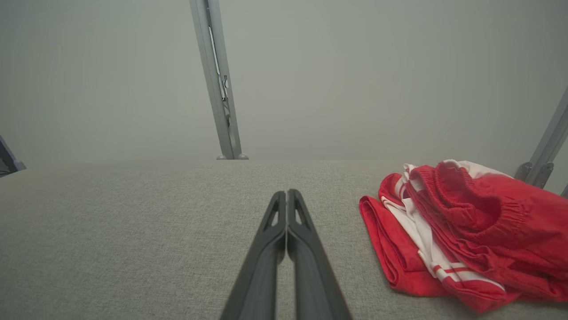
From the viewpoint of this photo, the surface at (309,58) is 595 mm away.
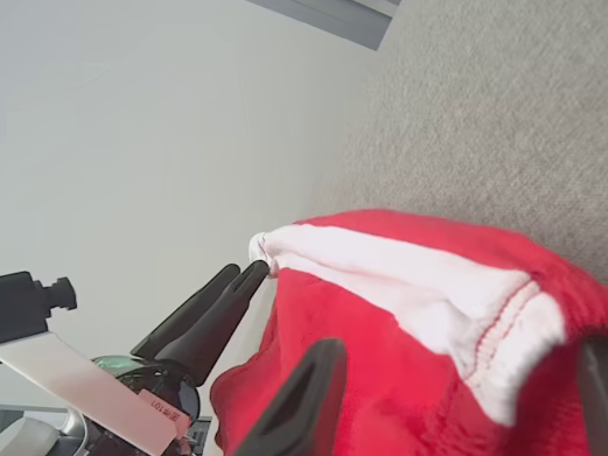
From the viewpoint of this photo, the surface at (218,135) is 742 mm away.
